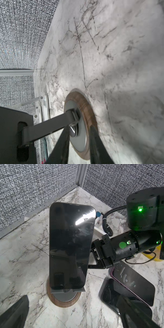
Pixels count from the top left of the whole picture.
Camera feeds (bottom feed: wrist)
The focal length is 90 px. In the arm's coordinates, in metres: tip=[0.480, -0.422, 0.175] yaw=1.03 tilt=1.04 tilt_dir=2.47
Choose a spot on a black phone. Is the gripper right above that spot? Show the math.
Black phone: pixel (71, 243)
Spot straight below the gripper: (59, 304)
Offset right in the picture ≈ 0.001 m
Offset up in the picture ≈ 0.073 m
Picture right, in the arm's axes = (cos(yaw), sin(yaw)) = (cos(1.03), sin(1.03)) = (0.515, 0.857)
Picture up, in the arm's axes = (-sin(yaw), cos(yaw)) = (-0.857, 0.515)
Move = offset right * picture right + offset up * picture up = 0.001 * (0.515, 0.857) + 0.073 * (-0.857, 0.515) = (-0.062, 0.038) m
Target = tip + move = (0.480, -0.422) + (-0.062, 0.038) = (0.418, -0.384) m
Length of the move = sqrt((-0.062)^2 + 0.038^2) = 0.073 m
Lined up (within 0.02 m)? 0.073 >= 0.02, so no
